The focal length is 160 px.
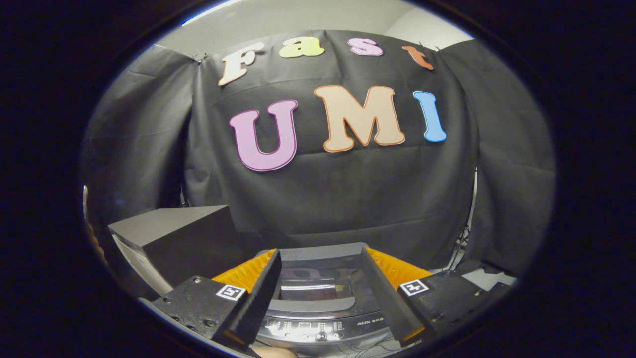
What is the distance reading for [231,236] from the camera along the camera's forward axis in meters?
0.377

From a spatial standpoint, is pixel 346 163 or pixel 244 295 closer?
pixel 244 295

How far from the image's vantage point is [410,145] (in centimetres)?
57.8

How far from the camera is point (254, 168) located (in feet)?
2.014

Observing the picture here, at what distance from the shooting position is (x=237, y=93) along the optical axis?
55.6 cm

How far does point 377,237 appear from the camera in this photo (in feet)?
2.167

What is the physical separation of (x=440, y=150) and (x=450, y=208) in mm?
337

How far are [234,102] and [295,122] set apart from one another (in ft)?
1.093

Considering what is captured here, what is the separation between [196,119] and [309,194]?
0.720 metres

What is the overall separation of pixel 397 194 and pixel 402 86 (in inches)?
21.74

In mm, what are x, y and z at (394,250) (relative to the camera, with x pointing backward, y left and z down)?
(-674, -348, 358)

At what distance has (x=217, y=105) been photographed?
0.570 m

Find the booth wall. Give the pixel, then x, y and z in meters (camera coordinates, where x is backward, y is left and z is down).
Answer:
[328, 199], at (-0.628, -0.024, 0.060)

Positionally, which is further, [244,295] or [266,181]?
[266,181]

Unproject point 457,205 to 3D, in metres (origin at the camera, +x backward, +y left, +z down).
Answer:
(-0.630, -0.709, 0.117)

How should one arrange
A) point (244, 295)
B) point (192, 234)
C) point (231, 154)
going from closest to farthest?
1. point (244, 295)
2. point (192, 234)
3. point (231, 154)

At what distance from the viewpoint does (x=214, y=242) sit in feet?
0.970

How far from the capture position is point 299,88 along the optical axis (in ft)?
1.779

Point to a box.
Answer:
[172,238]
